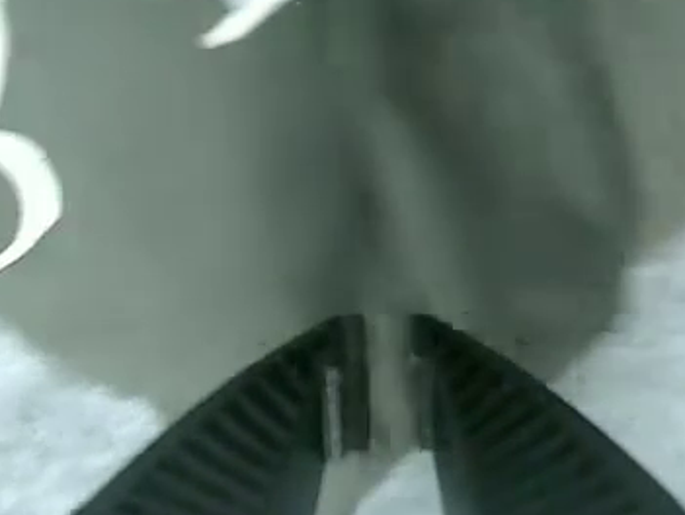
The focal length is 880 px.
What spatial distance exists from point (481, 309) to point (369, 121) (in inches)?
1.98

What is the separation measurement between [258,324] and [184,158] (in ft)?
0.12

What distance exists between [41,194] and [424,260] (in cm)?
7.8

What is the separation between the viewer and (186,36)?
0.546 feet

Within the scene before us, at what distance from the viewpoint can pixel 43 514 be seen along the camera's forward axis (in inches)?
9.29

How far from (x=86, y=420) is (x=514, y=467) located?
0.14m

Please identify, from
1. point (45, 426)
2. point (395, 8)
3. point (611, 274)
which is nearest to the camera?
point (395, 8)

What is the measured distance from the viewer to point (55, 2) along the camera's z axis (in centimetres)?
16.4

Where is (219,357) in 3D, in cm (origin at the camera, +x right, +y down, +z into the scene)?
(-2.6, 2.2, 19.6)

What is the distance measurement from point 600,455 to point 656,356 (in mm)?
112

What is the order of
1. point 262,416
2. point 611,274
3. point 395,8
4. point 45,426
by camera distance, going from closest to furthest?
point 262,416 < point 395,8 < point 611,274 < point 45,426

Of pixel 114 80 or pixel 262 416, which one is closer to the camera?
pixel 262 416

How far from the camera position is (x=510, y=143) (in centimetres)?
17.7

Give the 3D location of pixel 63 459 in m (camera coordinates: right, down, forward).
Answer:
(-0.067, 0.049, 0.227)

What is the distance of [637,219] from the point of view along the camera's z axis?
0.18 meters

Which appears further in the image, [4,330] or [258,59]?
[4,330]

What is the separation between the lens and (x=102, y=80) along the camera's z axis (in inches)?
6.72

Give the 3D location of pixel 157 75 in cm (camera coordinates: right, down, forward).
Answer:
(-3.5, -3.5, 17.0)

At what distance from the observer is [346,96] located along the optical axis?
173 millimetres

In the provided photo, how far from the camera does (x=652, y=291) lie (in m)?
0.19

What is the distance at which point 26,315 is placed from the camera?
196 mm

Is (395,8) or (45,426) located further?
(45,426)

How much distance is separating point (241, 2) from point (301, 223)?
4.5cm
